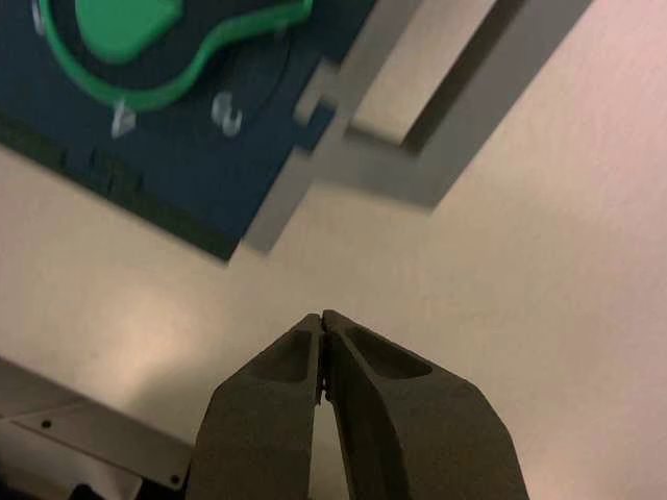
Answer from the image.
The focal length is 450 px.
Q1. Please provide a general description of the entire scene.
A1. Two dark fingers extend from the bottom of the view over a pale, smooth surface. At the upper left is a dark blue panel with green shapes and white markings, and a grey frame-like piece lies beside it. Part of another grey and dark object is visible at the lower left.

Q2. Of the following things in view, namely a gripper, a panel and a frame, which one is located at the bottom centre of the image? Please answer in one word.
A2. Gripper

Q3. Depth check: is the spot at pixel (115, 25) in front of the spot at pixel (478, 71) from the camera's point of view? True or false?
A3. True

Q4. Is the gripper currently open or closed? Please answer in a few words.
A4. The gripper is closed.

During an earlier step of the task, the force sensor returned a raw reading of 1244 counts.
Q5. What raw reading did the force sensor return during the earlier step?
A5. The force sensor returned a raw reading of 1244 counts.

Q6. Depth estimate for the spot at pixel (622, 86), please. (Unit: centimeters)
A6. 20.8 cm

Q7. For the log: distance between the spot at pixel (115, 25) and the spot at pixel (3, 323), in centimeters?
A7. 25.5 cm

